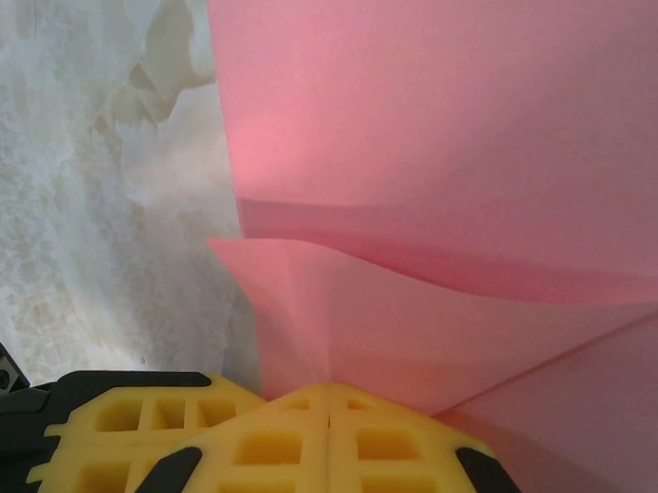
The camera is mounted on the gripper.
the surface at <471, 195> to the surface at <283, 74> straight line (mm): 50
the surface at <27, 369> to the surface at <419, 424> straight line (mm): 407
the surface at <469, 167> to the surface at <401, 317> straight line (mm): 32
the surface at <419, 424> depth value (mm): 70
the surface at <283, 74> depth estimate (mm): 89
